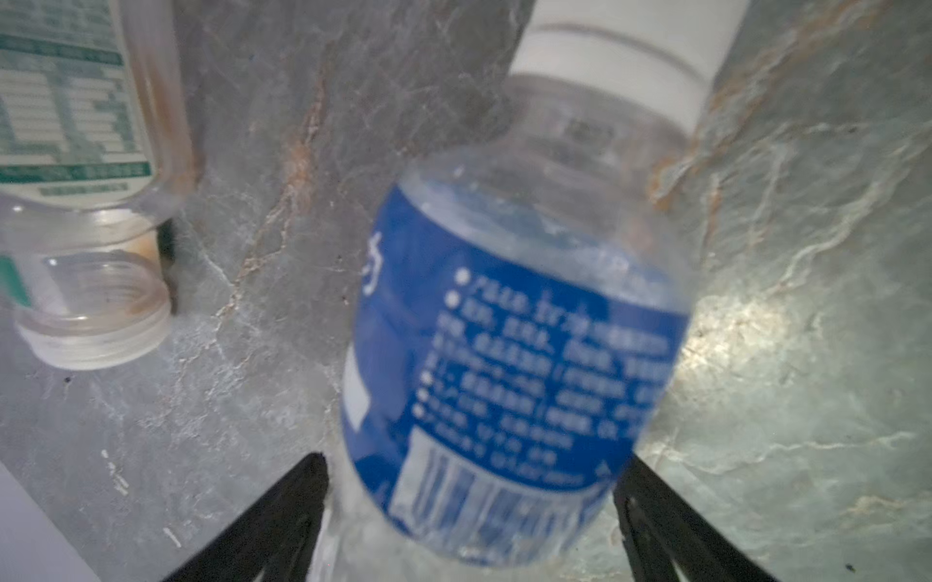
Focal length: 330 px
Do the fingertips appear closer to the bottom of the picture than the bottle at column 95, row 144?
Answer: Yes.
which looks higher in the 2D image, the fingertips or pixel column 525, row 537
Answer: The fingertips are higher in the 2D image.
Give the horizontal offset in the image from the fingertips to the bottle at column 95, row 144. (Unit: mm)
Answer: Measured sideways from the fingers, the position of the bottle at column 95, row 144 is 102 mm to the left.
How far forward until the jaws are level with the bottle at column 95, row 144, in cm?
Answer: To be level with the bottle at column 95, row 144, the gripper must still advance 3.6 cm.
